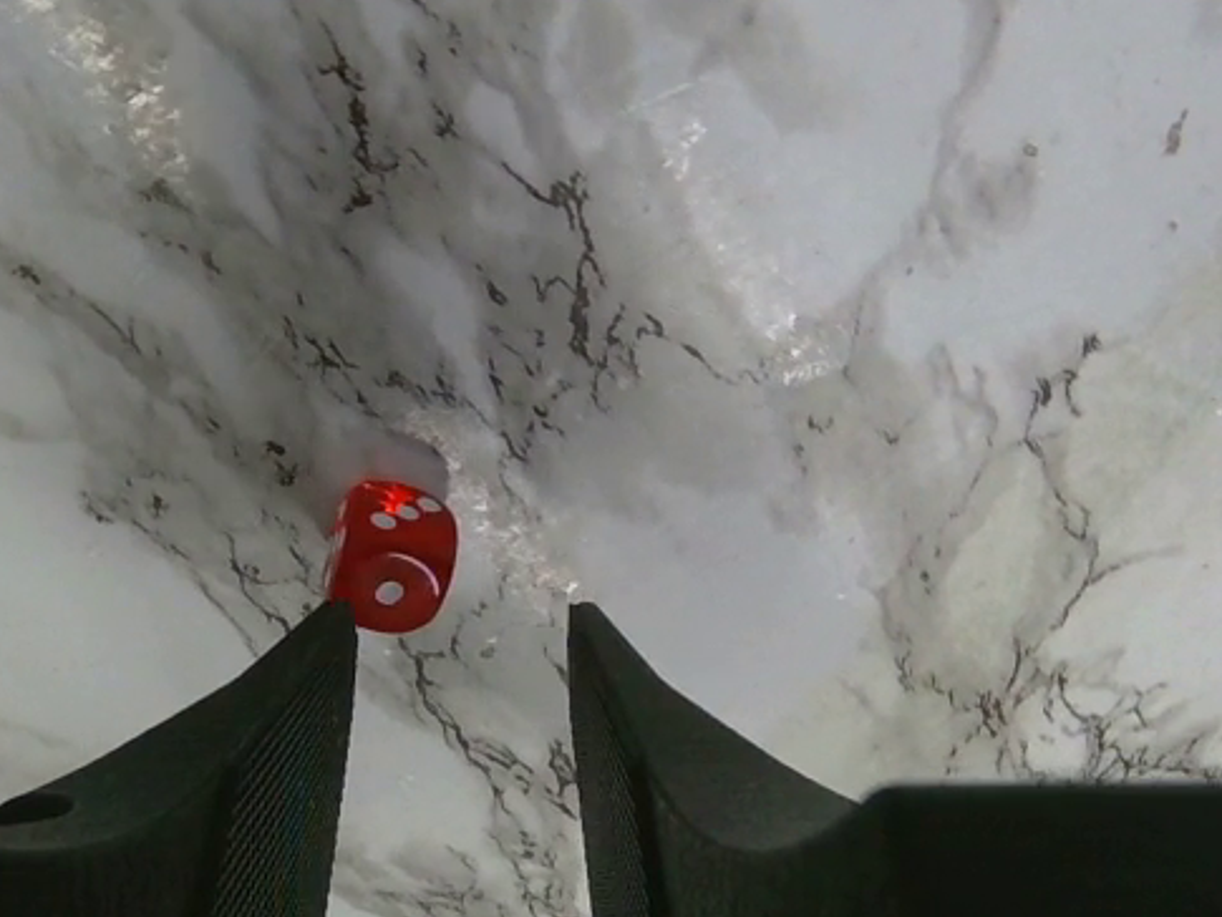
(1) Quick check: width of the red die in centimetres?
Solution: 1.9 cm
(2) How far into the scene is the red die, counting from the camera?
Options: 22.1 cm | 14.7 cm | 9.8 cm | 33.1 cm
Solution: 14.7 cm
